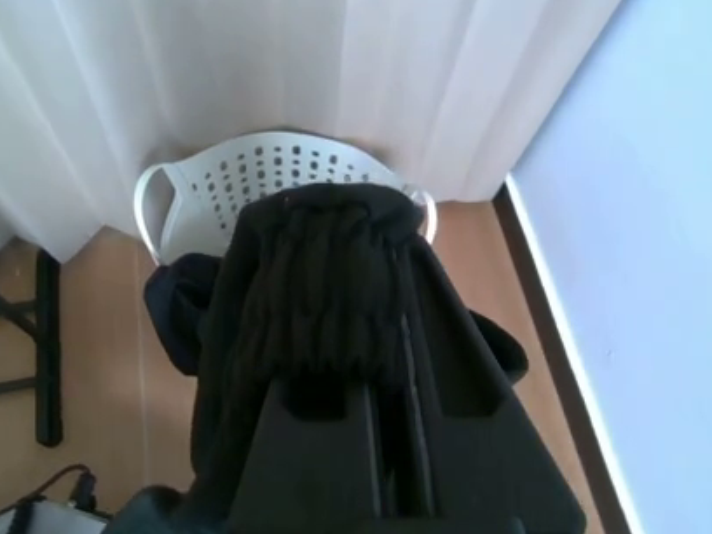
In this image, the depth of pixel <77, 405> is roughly 1.080m.
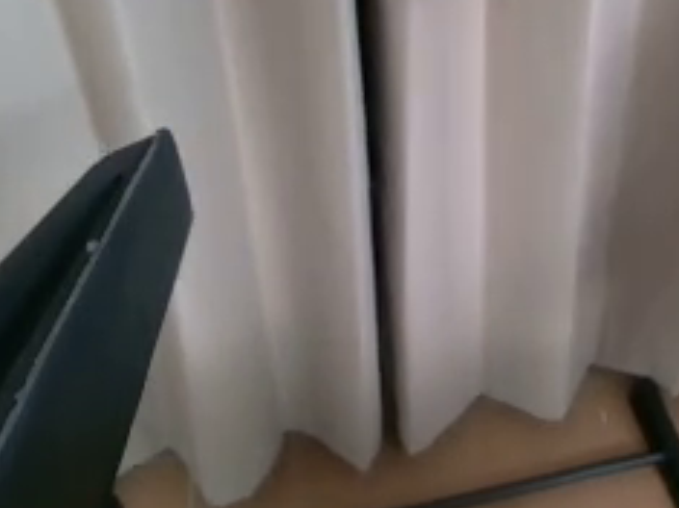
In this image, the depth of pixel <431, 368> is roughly 1.211m.
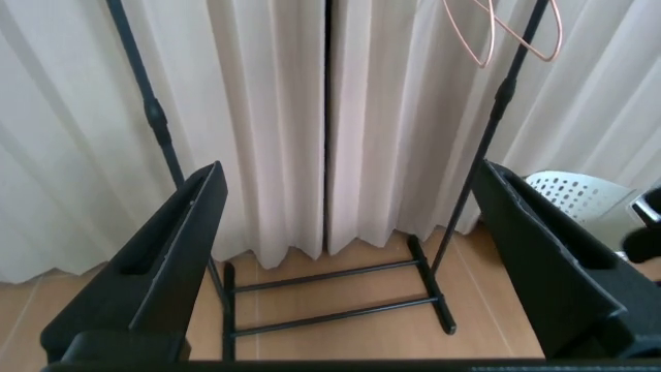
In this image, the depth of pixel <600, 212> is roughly 1.297m.
